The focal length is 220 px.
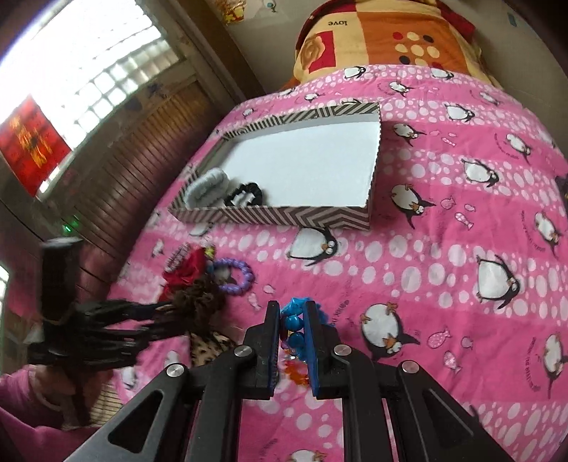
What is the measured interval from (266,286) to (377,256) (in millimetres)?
114

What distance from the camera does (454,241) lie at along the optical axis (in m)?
0.161

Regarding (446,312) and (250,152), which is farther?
(250,152)

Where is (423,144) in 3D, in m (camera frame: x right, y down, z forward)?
(0.190, -0.124, 0.243)

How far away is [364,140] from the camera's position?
0.292 metres

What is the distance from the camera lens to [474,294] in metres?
0.127

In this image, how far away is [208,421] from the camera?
0.038m

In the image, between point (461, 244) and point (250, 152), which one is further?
point (250, 152)

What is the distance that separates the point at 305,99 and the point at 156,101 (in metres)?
0.457

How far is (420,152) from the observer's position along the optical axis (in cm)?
23.8

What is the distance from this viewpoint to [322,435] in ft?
0.372

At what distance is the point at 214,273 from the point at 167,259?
127 millimetres

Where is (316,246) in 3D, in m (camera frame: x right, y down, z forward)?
(0.033, 0.016, 0.224)

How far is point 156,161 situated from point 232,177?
0.376 metres

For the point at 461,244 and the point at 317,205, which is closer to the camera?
the point at 461,244

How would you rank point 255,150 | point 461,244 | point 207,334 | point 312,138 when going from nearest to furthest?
point 461,244 → point 207,334 → point 312,138 → point 255,150

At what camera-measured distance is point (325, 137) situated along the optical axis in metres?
0.331

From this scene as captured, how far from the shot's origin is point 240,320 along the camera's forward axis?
209mm

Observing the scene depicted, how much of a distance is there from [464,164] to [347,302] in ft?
0.747

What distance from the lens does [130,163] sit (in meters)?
0.499

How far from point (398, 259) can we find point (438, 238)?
47 mm

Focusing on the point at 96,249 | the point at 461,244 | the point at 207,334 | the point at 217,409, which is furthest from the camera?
the point at 96,249

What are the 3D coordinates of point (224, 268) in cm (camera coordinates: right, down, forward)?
(-7.3, 4.5, 26.1)
